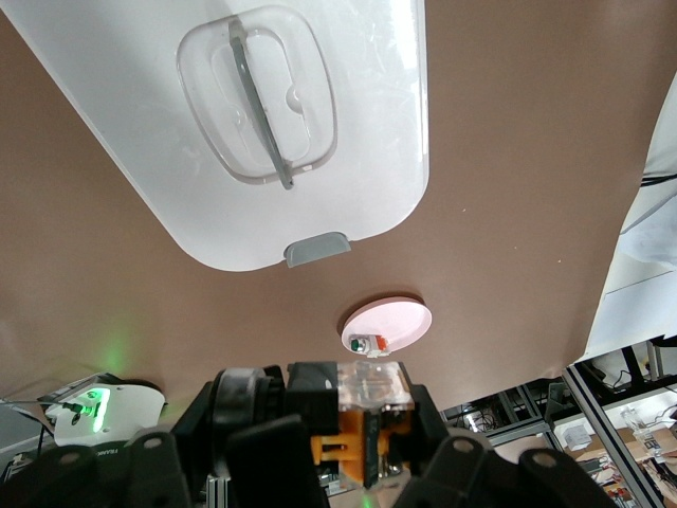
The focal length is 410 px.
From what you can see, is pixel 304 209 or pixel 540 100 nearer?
pixel 304 209

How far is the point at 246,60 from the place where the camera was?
26.4 cm

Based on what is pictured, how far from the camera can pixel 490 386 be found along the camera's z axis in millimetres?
1195

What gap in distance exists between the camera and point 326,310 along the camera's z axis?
74.9 cm

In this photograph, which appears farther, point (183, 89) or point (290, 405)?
point (183, 89)

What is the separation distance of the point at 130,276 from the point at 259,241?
1.013 feet

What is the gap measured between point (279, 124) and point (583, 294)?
0.848 meters

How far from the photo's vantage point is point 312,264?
0.648 meters

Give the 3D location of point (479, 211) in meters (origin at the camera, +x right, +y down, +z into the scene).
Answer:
(0.213, -0.073, 0.634)

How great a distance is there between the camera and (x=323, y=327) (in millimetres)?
789

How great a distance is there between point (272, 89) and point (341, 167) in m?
0.085

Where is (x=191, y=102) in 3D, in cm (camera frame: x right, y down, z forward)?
(-10.2, -10.6, 27.7)

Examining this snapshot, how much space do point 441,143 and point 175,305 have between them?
47.1cm

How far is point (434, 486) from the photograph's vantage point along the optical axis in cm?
8.8

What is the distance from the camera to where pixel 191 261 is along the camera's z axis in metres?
0.591

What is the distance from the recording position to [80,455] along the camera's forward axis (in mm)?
103

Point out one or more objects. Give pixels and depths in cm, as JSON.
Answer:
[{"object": "switch", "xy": [379, 344], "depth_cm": 82.4}]

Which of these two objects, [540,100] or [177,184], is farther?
[540,100]
